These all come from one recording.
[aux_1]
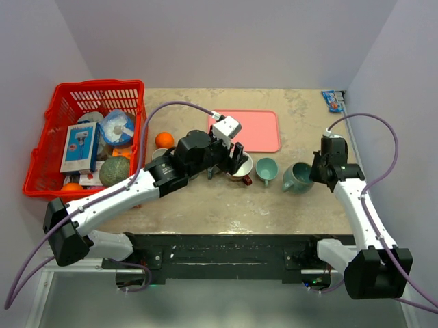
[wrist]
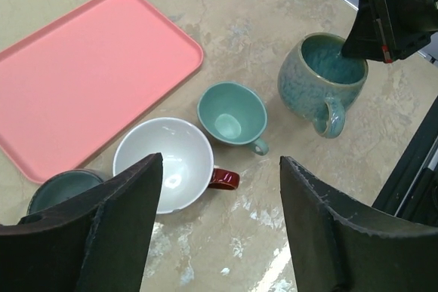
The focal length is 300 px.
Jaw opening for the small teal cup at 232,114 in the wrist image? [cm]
about 9.6 cm
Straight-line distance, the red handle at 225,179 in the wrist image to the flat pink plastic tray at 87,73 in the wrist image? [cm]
about 27.7 cm
